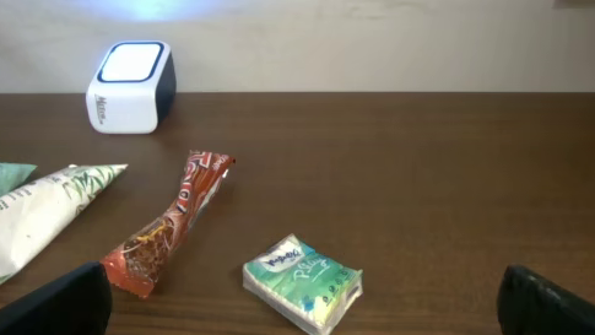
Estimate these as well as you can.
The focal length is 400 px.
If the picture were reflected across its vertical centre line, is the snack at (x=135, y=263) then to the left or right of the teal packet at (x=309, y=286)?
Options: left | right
right
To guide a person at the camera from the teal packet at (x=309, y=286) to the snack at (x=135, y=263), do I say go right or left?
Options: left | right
left
